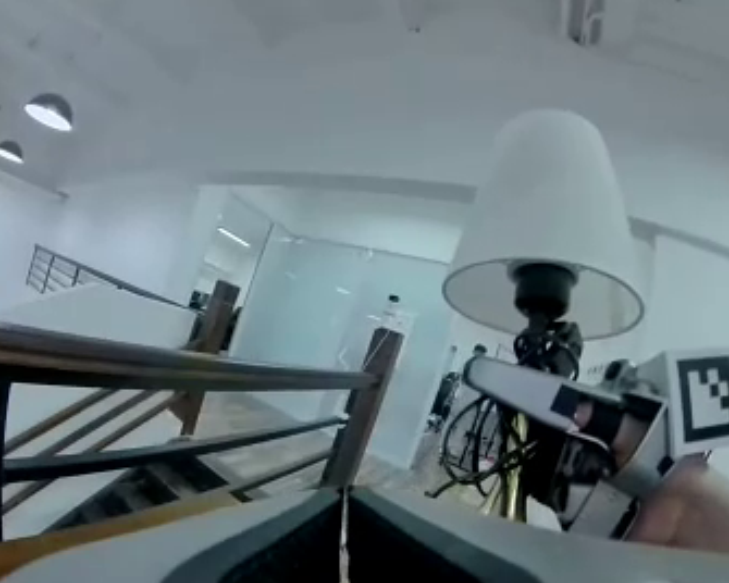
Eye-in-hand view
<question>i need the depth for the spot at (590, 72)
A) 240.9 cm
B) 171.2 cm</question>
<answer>B) 171.2 cm</answer>
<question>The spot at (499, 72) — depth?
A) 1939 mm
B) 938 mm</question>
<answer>A) 1939 mm</answer>
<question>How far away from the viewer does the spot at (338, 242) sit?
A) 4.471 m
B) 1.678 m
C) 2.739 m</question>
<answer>A) 4.471 m</answer>
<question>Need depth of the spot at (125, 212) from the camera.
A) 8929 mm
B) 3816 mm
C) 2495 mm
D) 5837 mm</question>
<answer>B) 3816 mm</answer>
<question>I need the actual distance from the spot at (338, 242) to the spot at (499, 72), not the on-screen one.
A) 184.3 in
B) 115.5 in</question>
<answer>B) 115.5 in</answer>
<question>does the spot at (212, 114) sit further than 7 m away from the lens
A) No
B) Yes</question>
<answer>A) No</answer>
